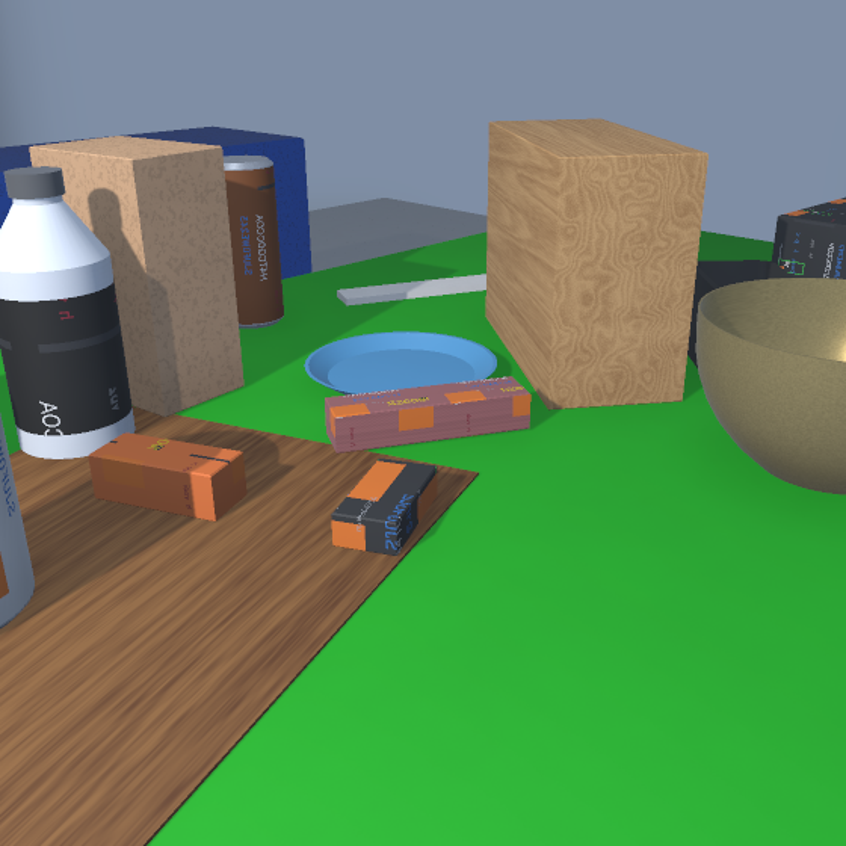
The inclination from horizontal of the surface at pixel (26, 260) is 57°.
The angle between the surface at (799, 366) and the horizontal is 89°.
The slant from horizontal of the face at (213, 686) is 0°.
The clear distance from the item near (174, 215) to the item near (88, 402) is 15 mm.
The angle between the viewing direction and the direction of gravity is 67°.
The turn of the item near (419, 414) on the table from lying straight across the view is 16°.
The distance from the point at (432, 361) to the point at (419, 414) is 142 mm.
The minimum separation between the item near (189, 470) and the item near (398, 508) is 65 mm.
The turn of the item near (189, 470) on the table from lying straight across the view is 21°.
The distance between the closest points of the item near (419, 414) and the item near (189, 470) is 67 mm.
